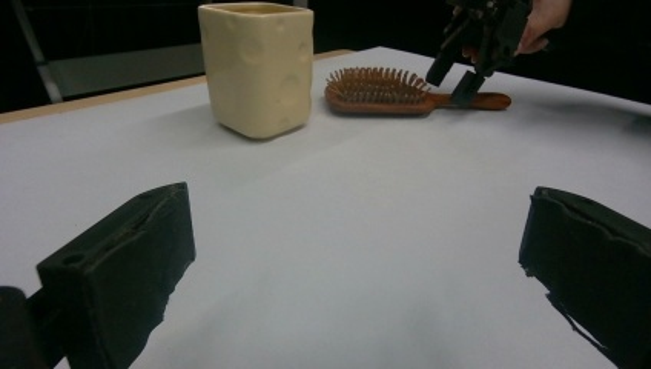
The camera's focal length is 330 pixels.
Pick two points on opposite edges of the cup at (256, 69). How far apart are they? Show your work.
Physical span ≈ 9.9 cm
Opposite edges: (204, 69), (310, 69)
Span in the image = 310 - 204 = 106 px
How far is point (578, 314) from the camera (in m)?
0.073
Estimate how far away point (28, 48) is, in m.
1.277
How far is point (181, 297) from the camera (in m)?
0.173
